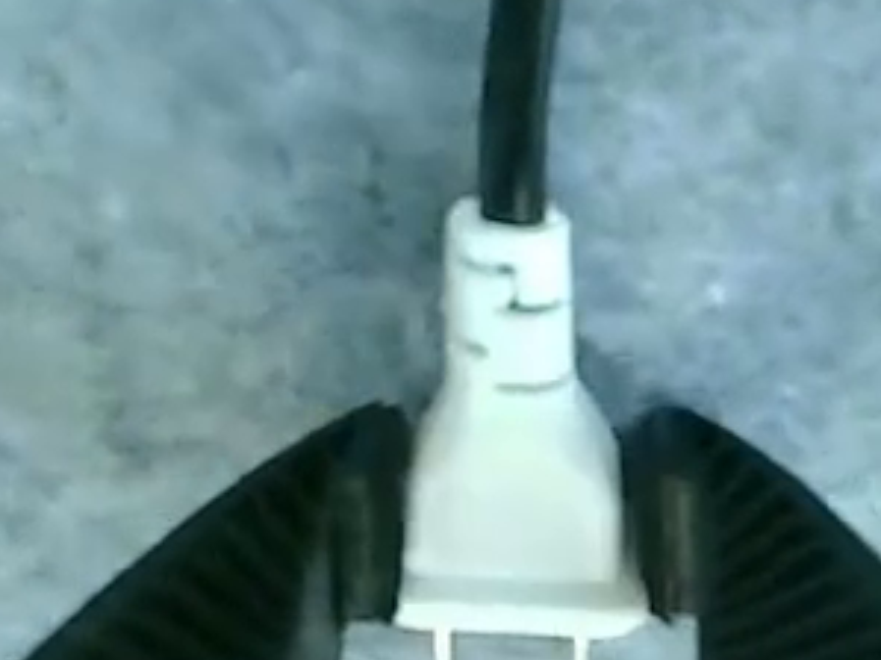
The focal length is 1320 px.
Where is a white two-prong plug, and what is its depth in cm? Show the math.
Position in the image: (514, 499)
Edges: (416, 449), (621, 471)
Apparent size = √((621 - 416)² + (471 - 449)²) = 206 px
Physical size ≈ 1.8 cm
Depth = focal length · physical size / apparent size = 1320 · 1.8 / 206 = 11.5 cm
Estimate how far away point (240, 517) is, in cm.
10.6
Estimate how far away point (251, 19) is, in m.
0.110
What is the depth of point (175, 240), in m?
0.120
